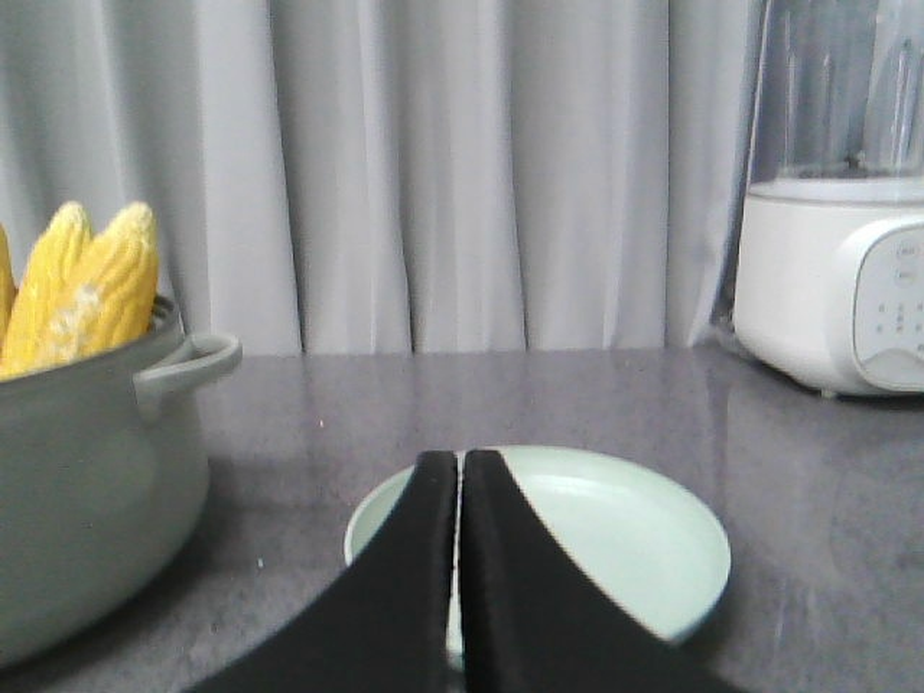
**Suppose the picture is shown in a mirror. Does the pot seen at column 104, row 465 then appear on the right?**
yes

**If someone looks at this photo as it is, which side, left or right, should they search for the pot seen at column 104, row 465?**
left

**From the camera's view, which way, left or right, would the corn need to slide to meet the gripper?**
right

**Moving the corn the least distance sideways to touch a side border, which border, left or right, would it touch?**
left

